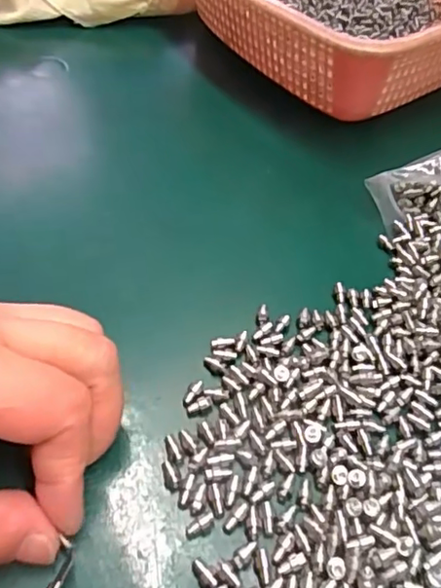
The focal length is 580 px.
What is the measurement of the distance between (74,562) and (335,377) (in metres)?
0.11

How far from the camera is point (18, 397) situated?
17.7 centimetres

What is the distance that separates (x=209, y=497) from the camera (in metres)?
0.21

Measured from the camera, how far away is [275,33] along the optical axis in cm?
32.5

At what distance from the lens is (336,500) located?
0.697 feet

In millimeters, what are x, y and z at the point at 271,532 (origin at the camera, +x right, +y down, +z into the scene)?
(18, 79, 207)

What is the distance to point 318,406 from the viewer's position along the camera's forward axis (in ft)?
0.76

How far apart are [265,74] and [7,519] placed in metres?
0.29

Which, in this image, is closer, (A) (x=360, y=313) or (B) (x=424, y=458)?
(B) (x=424, y=458)

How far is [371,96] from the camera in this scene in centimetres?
32.4

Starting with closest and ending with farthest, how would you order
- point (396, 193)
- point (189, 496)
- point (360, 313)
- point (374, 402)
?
point (189, 496) < point (374, 402) < point (360, 313) < point (396, 193)

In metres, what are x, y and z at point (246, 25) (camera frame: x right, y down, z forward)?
(0.017, -0.169, 0.345)

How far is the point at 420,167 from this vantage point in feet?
0.97

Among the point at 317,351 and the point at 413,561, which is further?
the point at 317,351

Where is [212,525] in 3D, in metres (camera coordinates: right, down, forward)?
(-0.002, 0.078, 0.212)

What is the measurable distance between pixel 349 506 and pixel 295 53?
24.6 centimetres

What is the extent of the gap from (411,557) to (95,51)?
36.1 cm

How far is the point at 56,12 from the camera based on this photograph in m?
0.40

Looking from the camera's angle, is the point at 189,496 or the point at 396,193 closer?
the point at 189,496

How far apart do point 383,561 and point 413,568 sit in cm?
1.2

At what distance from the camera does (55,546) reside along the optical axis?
7.71 inches

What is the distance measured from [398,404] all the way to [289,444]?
1.90 inches

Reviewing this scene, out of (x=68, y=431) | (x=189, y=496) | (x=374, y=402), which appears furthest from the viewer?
(x=374, y=402)
